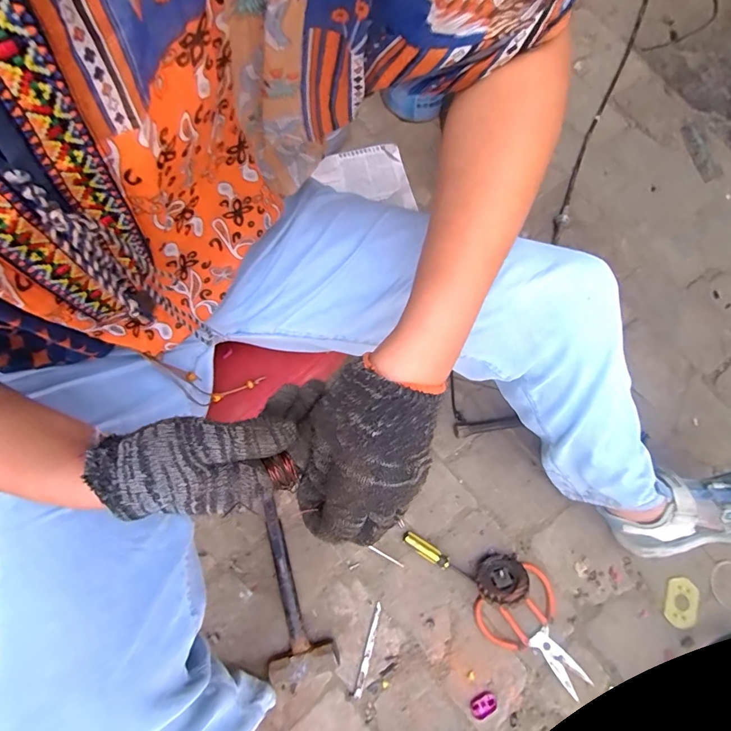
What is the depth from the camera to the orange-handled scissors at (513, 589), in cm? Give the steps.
Opposite edges: (512, 554), (575, 701)
True size across the view ≈ 25.4 cm
Size in pixels = √((575 − 512)² + (701 − 554)²) = 160 px
Focal length ≈ 410 px
Distance = focal length × true size ÷ size in pixels = 410 × 25.4 ÷ 160 = 65.1 cm
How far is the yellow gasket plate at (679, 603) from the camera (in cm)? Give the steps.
Opposite edges: (681, 576), (681, 629)
True size across the view ≈ 8.5 cm
Size in pixels = 629 − 576 = 53 px
Distance = focal length × true size ÷ size in pixels = 410 × 8.5 ÷ 53 = 65.8 cm
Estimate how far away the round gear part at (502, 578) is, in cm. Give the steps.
Opposite edges: (474, 578), (529, 578)
True size across the view ≈ 8.7 cm
Size in pixels = 529 − 474 = 55 px
Distance = focal length × true size ÷ size in pixels = 410 × 8.7 ÷ 55 = 64.9 cm
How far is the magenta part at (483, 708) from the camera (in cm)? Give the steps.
Opposite edges: (471, 713), (495, 696)
True size across the view ≈ 4.5 cm
Size in pixels = √((495 − 471)² + (713 − 696)²) = 29 px
Distance = focal length × true size ÷ size in pixels = 410 × 4.5 ÷ 29 = 63.6 cm
